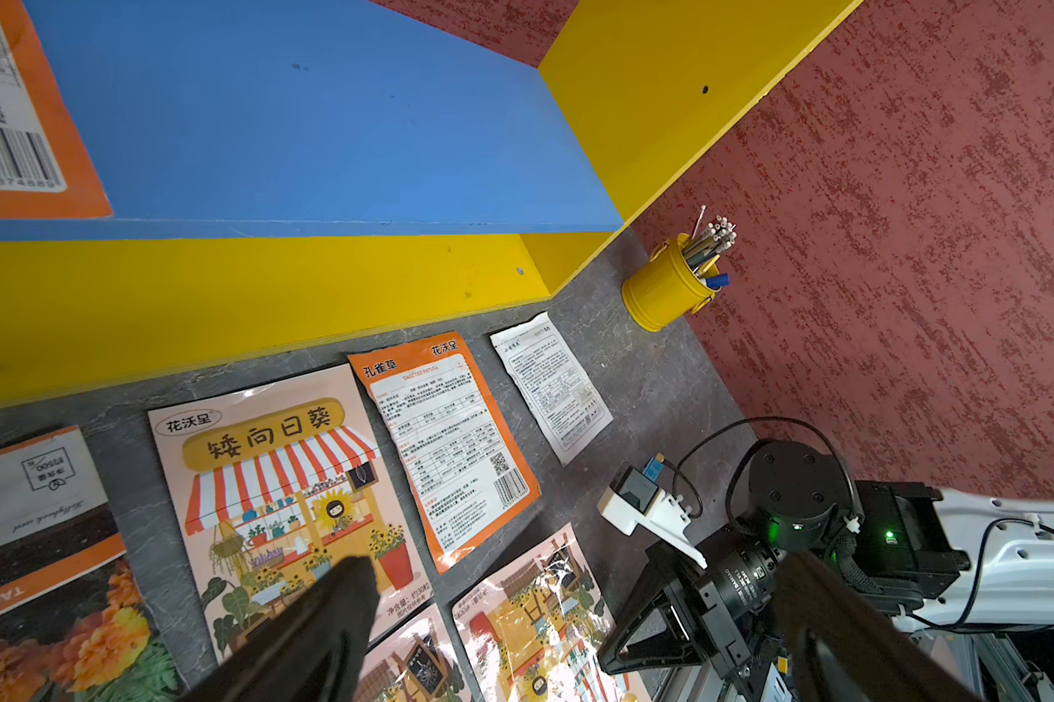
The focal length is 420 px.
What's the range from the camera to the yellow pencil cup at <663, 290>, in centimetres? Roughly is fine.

approximately 60 centimetres

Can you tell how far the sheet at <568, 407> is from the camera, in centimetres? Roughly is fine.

approximately 46 centimetres

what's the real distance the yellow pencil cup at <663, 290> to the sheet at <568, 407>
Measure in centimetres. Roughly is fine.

approximately 23 centimetres

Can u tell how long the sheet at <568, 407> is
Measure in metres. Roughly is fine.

approximately 0.14 metres

